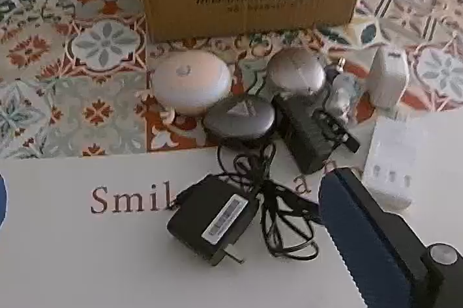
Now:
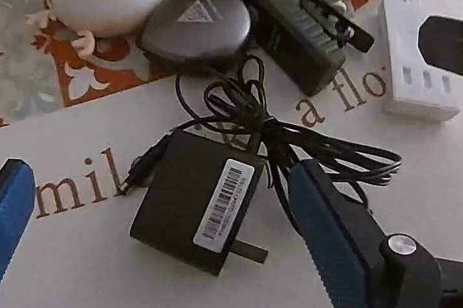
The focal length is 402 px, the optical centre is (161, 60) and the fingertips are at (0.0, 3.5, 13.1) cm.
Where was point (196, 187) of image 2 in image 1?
[210, 206]
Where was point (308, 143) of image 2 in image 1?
[289, 199]
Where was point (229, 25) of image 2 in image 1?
[259, 120]
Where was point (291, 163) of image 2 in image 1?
[274, 208]
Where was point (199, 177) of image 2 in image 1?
[213, 200]
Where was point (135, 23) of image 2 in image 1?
[203, 109]
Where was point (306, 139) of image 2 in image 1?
[288, 197]
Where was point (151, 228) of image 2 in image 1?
[179, 227]
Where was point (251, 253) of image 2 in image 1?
[236, 255]
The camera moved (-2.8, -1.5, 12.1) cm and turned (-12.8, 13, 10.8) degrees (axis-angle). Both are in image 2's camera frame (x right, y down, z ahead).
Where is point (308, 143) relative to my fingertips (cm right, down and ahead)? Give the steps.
Same point in image 1: (289, 199)
Lens distortion: too large to triangulate
Depth by eye: about 17.0 cm
Right of the camera: about 6.7 cm
Down from the camera: about 3.8 cm
Offset = (right, down, depth) - fingertips = (6.7, 3.8, 17.0) - (0.0, 3.5, 13.1) = (6.7, 0.3, 3.9) cm
Would the fingertips close on that exact spot? no
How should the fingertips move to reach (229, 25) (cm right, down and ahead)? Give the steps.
Same point in image 1: (259, 120)
Lens distortion: small
Without the rotation = (259, 120) rotated by (12.8, -13, -10.8) degrees = (167, 19)
Disparity in x = 167 - 229 = -62 px
Pixels from centre = 167 - 161 = 6 px
Depth = (focal length * move right - pixels from centre * move ahead) / disparity = (402 * (-2.8) - 6 * 12.1) / (-62) = (-1125.6 - 72.6) / (-62) = -1198.2 / (-62) = 19.3 cm
Right of the camera = (x - centre x) * depth / focal length = (229 - 161) * 19.3 / 402 = 3.3 cm
Down from the camera = (y - centre y) * depth / focal length = (25 - 60) * 19.3 / 402 = -1.7 cm
Offset = (right, down, depth) - fingertips = (3.3, -1.7, 19.3) - (0.0, 3.5, 13.1) = (3.3, -5.2, 6.2) cm
Would the fingertips close on that exact spot? no
